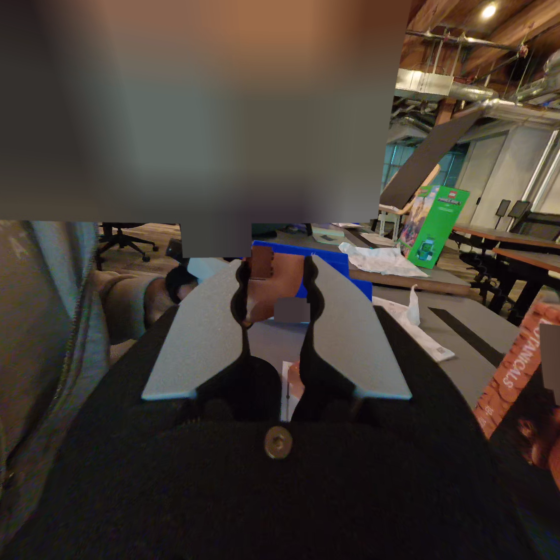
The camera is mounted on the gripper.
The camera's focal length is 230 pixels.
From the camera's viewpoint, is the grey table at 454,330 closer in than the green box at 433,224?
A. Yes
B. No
A. Yes

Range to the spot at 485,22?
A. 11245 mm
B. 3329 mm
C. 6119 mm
B. 3329 mm

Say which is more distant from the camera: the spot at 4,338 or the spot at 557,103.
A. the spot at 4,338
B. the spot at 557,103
B. the spot at 557,103

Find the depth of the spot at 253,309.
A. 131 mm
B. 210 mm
A. 131 mm

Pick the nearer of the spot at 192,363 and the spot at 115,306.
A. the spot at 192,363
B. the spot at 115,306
A. the spot at 192,363

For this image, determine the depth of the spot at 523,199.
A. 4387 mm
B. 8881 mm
A. 4387 mm

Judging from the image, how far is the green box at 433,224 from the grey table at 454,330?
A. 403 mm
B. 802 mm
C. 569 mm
A. 403 mm

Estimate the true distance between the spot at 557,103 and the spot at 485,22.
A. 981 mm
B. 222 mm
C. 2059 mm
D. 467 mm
C. 2059 mm

